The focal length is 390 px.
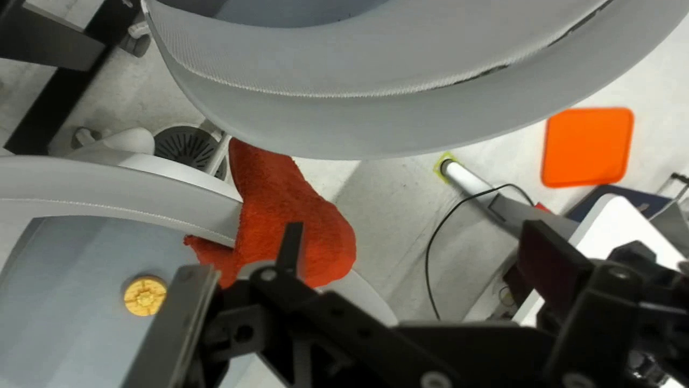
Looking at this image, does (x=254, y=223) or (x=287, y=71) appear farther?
(x=254, y=223)

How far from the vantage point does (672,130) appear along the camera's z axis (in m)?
1.547

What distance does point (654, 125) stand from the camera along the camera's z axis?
1.521 metres

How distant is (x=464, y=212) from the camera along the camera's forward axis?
4.501ft

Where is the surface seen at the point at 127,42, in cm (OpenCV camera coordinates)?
(-51.6, -36.3, 94.6)

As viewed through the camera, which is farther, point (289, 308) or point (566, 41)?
point (566, 41)

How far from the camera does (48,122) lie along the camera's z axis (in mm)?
929

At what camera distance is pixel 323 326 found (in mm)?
89

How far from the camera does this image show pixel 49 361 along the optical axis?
2.332 ft

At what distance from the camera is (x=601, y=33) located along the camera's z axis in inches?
11.50

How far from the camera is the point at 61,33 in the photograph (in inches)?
26.60

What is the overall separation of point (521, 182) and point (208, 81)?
137.5 centimetres

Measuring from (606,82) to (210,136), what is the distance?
1030mm

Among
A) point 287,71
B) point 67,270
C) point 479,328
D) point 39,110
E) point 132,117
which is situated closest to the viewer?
point 479,328

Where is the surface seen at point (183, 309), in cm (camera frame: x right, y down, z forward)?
(-3.9, 2.8, 9.7)

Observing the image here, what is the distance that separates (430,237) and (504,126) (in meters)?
1.135

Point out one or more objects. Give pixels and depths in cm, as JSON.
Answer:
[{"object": "towel", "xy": [290, 210], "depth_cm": 32.1}]

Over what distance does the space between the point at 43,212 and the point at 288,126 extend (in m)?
0.229
